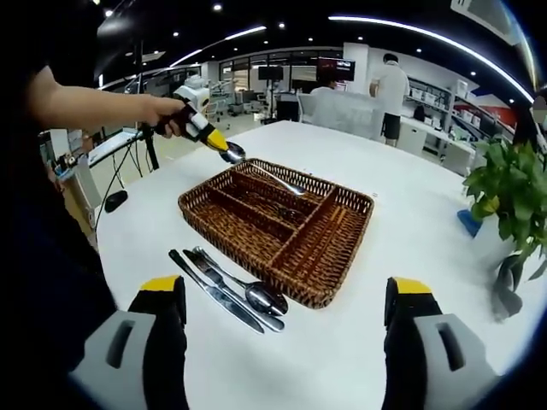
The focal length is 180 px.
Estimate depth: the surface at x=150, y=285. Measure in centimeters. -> 7.7 centimeters.
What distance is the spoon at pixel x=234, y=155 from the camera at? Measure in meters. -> It's 0.342 meters away.
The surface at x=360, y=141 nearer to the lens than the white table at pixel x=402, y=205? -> No
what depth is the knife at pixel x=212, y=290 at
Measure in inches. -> 9.6 inches.
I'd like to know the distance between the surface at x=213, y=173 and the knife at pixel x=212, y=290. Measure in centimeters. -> Just about 38.4 centimeters.
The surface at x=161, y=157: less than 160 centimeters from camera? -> No
